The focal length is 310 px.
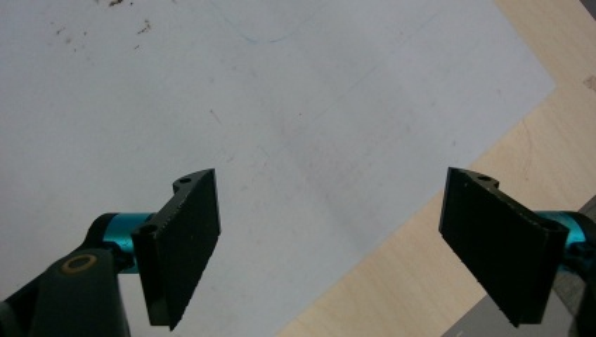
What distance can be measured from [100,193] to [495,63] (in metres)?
0.37

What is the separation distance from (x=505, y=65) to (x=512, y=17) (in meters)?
0.06

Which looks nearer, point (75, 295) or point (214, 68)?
point (75, 295)

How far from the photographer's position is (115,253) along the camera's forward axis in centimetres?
7.2

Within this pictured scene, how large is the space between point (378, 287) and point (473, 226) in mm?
227

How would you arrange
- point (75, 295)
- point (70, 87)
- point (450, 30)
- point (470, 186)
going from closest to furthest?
point (75, 295)
point (470, 186)
point (70, 87)
point (450, 30)

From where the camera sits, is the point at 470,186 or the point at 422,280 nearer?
the point at 470,186

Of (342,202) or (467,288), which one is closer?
(342,202)

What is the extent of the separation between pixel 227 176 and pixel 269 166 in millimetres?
38

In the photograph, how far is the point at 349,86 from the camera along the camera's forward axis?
10.77 inches

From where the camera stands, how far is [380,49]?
27.6 cm

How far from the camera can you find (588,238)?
71mm

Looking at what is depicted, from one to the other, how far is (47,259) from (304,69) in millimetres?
274

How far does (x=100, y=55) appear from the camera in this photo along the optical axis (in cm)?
26.0

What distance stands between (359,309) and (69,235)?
266 millimetres

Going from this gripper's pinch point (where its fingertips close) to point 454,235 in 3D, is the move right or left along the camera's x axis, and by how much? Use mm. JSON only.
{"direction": "right", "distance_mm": 41}

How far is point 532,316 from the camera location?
2.71 inches

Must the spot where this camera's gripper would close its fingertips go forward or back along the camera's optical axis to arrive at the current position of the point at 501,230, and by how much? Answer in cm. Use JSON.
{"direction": "back", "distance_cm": 3.7}

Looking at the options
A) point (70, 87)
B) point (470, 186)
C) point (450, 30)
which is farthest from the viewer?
point (450, 30)

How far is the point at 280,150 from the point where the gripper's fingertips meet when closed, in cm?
16.0

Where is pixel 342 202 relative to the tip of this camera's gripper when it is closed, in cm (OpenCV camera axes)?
(3.1, 2.5, 16.1)

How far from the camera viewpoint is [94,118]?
26.0 cm

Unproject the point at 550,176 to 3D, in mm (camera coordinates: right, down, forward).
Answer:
(255, 8, 306)

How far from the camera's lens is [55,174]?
0.845 feet

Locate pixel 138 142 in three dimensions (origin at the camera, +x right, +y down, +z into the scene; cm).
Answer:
(-13.7, -2.2, 26.2)

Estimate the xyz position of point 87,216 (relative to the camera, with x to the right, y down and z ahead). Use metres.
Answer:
(-0.179, 0.042, 0.259)

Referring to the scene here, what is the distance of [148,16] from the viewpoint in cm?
26.2
